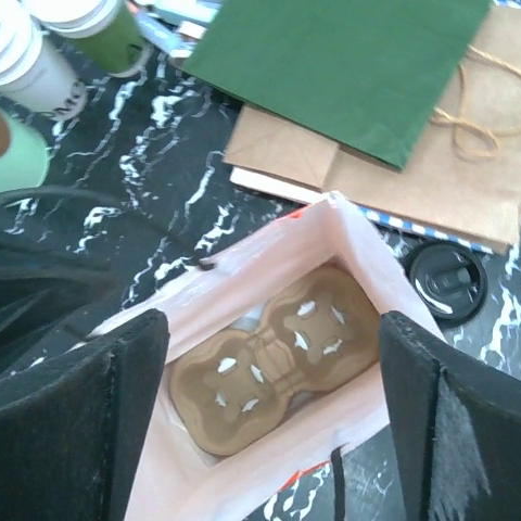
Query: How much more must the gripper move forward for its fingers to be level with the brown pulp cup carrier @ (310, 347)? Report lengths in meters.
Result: About 0.147 m.
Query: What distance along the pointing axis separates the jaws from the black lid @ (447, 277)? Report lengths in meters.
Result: About 0.195 m.
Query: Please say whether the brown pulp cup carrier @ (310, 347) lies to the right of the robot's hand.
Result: Yes.
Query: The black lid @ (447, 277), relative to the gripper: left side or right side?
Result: Right.
